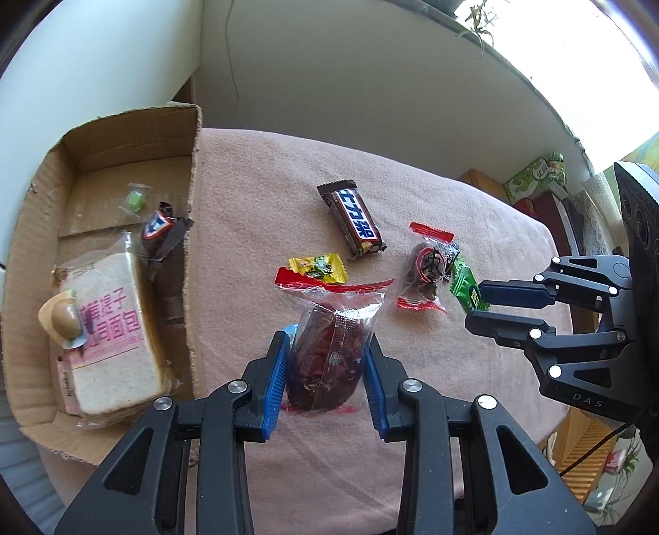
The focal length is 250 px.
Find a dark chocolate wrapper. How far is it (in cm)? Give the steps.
Position in the image: (342, 196)
Endpoints: (338, 224), (367, 209)
Span in pixels = √((367 - 338)² + (224 - 209)²) = 33 px
Physical span ≈ 2.9 cm
Distance = focal length × physical span / span in pixels = 250 × 2.9 / 33 = 22.0 cm
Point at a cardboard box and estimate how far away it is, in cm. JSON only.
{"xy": [145, 154], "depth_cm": 18.1}
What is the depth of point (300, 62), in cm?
44.2
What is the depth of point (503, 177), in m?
0.791
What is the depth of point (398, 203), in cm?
25.8
